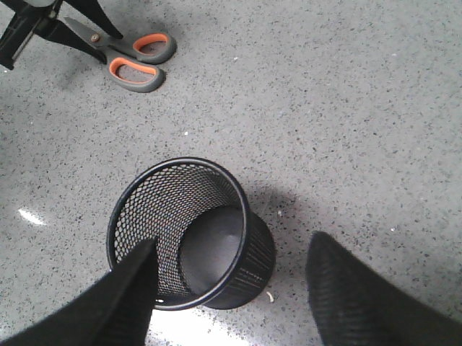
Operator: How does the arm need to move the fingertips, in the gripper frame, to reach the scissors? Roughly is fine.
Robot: Left: 11 cm, up: 4 cm, forward: 31 cm
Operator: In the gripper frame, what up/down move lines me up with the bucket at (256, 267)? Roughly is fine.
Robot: Down: 7 cm
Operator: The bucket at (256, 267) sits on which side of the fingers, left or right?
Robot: Right
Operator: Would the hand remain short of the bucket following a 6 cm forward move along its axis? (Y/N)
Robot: Y
